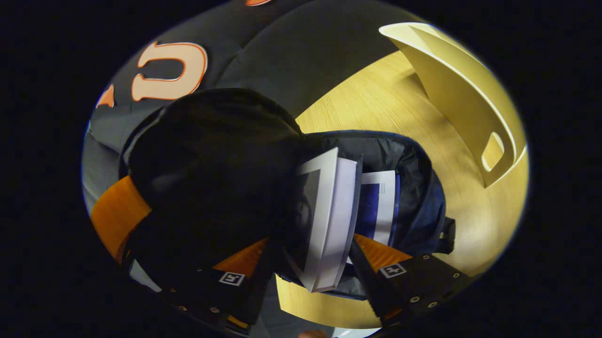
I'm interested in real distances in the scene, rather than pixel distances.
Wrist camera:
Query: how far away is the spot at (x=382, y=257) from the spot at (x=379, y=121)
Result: Just about 30.6cm.
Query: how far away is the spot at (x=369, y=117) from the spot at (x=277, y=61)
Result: Just about 30.1cm.
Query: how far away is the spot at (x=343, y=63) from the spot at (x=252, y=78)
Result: Just about 27.7cm.
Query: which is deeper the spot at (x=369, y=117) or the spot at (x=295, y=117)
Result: the spot at (x=295, y=117)
